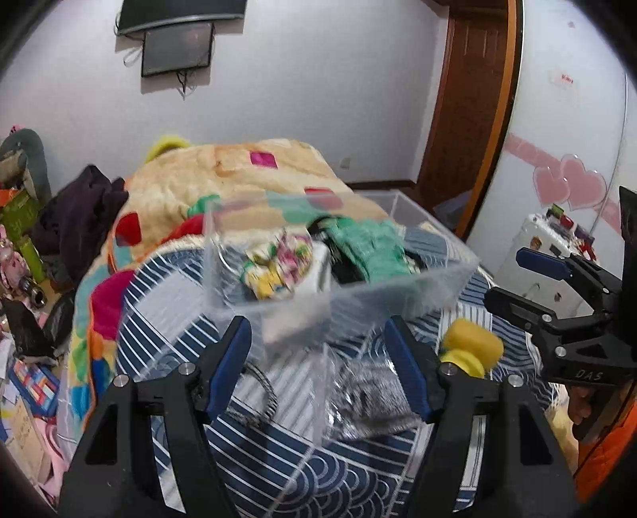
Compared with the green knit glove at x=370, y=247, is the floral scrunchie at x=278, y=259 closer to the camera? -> Yes.
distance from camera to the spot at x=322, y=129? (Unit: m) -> 1.576 metres.
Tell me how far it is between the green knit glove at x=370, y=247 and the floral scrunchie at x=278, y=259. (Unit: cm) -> 9.4 centimetres.
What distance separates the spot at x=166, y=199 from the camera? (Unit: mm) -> 534 millimetres.
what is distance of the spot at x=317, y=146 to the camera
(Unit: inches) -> 65.1 inches.
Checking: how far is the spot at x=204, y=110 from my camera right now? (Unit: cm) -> 112.5 centimetres.
